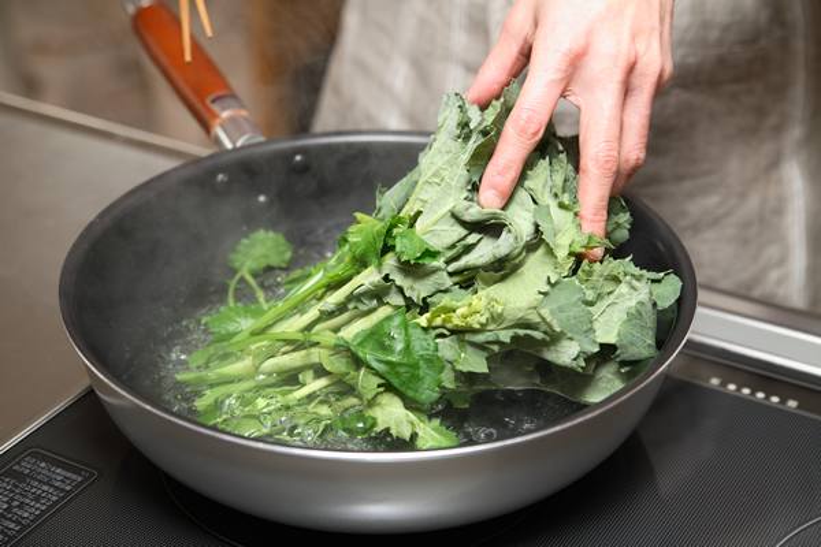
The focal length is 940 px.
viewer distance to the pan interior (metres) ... 0.478
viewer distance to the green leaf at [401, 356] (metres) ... 0.349
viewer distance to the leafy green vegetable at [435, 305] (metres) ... 0.373
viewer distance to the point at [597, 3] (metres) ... 0.382
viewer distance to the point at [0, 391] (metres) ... 0.415
